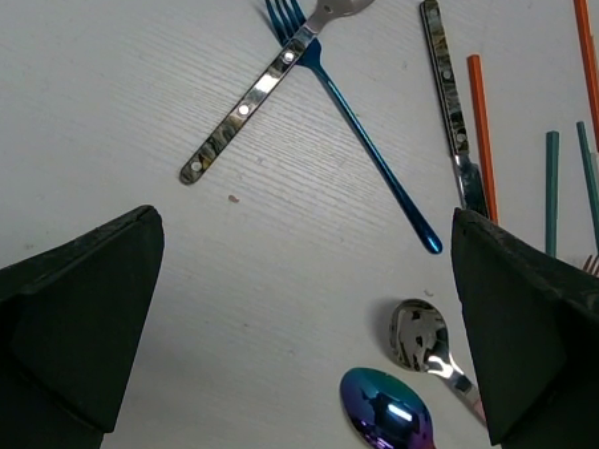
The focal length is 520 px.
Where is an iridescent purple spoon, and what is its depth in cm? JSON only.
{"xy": [388, 413], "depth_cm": 33.4}
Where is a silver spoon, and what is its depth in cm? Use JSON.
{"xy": [417, 327], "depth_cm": 33.4}
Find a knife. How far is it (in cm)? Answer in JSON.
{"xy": [470, 185], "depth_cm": 37.6}
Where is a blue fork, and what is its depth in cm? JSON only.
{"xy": [287, 16], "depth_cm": 35.1}
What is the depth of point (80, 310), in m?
0.101
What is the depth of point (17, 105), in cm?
30.6
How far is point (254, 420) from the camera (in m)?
0.326
